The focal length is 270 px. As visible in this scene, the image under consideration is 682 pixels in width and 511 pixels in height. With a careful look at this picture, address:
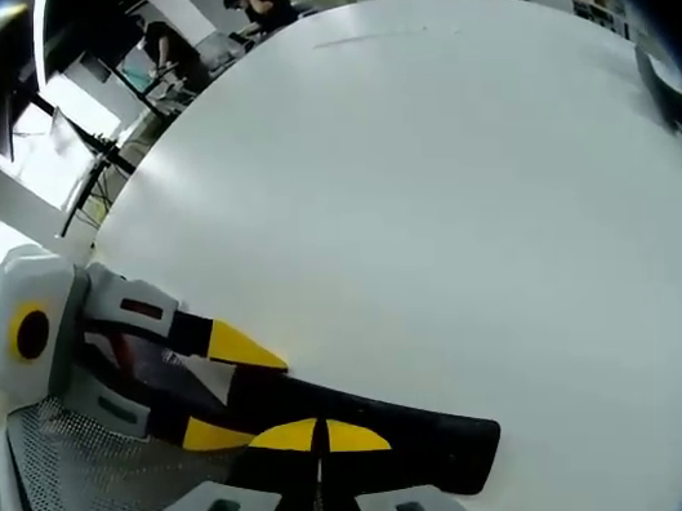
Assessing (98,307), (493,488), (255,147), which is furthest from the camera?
(255,147)

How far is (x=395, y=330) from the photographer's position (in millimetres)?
142

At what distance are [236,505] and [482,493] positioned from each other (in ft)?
0.390

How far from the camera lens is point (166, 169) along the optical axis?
1.429ft

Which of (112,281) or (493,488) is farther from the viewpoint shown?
(112,281)

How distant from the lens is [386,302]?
0.152 meters

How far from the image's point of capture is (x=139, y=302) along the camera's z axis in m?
0.118

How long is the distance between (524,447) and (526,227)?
4.86 inches

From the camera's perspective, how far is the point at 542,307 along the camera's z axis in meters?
0.116

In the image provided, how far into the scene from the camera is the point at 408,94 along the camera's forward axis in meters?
0.246

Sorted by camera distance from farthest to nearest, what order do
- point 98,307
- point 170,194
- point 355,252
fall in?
1. point 170,194
2. point 355,252
3. point 98,307

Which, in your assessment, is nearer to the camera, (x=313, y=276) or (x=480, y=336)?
(x=480, y=336)

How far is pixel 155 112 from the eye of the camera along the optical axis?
1.375 metres

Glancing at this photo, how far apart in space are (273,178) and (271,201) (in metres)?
0.031

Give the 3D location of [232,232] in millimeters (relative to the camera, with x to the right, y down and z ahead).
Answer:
(-100, -23, 238)

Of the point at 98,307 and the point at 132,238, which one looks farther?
the point at 132,238

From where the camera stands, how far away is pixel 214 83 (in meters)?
0.696

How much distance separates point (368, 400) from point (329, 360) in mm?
36

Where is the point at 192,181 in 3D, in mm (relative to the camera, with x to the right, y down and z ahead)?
(-209, -113, 340)

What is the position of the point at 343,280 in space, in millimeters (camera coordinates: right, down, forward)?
(2, 16, 169)

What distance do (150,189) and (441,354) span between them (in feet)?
1.822

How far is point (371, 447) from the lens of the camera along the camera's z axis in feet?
0.245

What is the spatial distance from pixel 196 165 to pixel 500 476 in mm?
482
